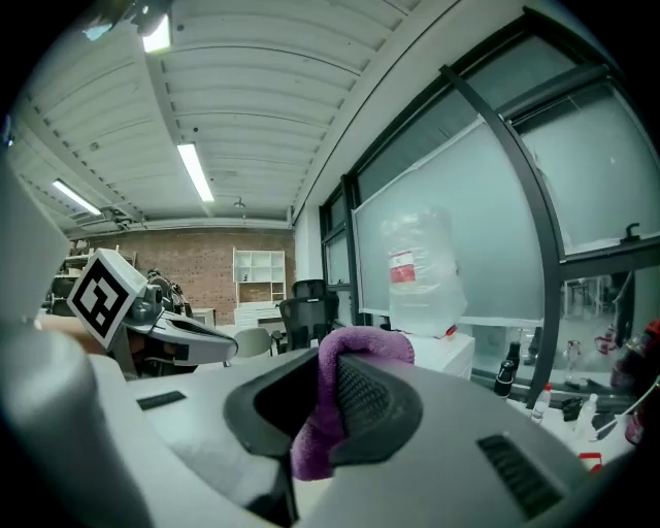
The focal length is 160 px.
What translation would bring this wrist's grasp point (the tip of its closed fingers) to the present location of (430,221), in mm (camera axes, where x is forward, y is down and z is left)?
(317, -207, -318)

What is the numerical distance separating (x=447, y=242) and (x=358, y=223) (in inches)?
59.26

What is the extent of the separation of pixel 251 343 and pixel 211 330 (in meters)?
1.22

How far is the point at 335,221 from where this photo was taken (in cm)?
250.5

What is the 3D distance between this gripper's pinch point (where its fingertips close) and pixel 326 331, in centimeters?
136.8

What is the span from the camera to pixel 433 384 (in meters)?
0.05

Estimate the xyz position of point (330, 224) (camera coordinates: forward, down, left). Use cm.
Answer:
(265.9, -81.2, -0.2)

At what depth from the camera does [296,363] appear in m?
0.08

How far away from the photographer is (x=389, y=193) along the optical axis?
134.1cm

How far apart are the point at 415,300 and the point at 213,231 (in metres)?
3.87

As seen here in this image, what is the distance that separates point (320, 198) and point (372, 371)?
283.4 centimetres

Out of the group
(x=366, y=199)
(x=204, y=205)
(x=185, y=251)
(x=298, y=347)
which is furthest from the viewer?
(x=185, y=251)

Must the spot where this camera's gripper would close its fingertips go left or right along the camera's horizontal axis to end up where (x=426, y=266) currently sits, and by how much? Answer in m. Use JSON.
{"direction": "right", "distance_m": 0.296}

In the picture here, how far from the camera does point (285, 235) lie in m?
3.50

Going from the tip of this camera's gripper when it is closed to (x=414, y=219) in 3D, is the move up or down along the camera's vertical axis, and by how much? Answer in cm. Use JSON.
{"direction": "up", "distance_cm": 21.7}

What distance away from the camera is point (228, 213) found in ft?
9.68

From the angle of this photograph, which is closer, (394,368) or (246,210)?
(394,368)

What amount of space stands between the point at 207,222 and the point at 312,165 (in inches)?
94.74

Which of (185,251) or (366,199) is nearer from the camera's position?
(366,199)

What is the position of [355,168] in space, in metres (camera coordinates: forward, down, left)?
(1.791, -1.321, -0.321)

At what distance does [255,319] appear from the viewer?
2.61 m

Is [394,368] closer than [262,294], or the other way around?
[394,368]

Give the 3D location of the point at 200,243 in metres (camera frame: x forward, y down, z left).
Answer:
(2.773, -0.580, 2.803)

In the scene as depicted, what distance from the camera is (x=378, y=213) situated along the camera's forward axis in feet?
4.90

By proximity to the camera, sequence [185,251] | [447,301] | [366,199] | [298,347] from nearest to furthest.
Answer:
1. [447,301]
2. [298,347]
3. [366,199]
4. [185,251]

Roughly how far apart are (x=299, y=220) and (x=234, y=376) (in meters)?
3.35

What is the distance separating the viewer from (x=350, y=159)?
5.600 feet
